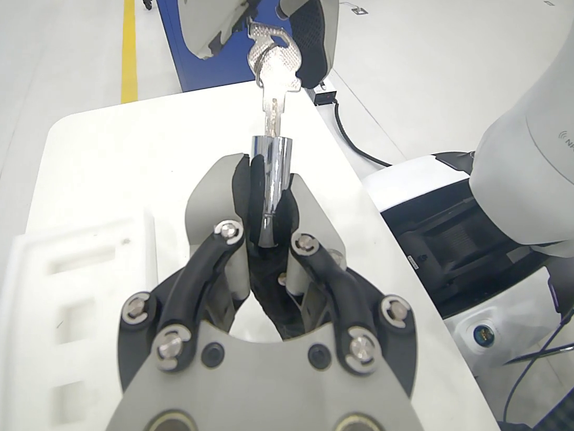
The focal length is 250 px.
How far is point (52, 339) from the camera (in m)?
0.296
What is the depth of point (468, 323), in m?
0.541
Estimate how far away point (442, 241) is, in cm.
71.6
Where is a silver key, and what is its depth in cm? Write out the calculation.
Pixel: (274, 64)
Endpoints: (256, 79), (298, 79)
Size in pixels = 298 - 256 = 42 px
True size ≈ 2.0 cm
Distance from the camera = focal length × true size / size in pixels = 250 × 2.0 / 42 = 11.9 cm
